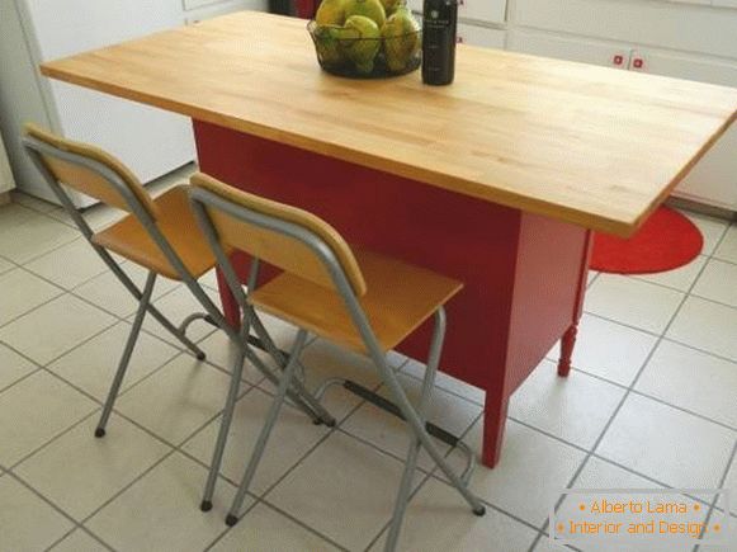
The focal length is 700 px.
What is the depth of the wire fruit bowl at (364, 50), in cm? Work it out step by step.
Edge pixels: (314, 48), (421, 57)
True size ~ 24.4 cm
Apparent size = sqrt((421 - 314)**2 + (57 - 48)**2) = 107 px
Distance from the camera = focal length * true size / apparent size = 700 * 24.4 / 107 = 159.6 cm
